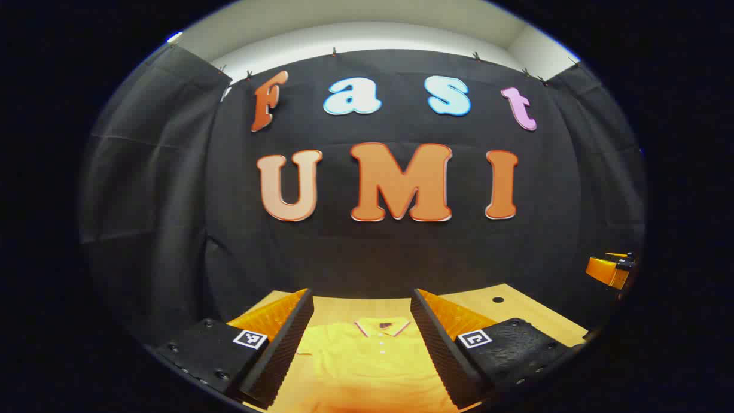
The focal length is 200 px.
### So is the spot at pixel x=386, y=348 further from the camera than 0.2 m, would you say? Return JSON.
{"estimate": true}

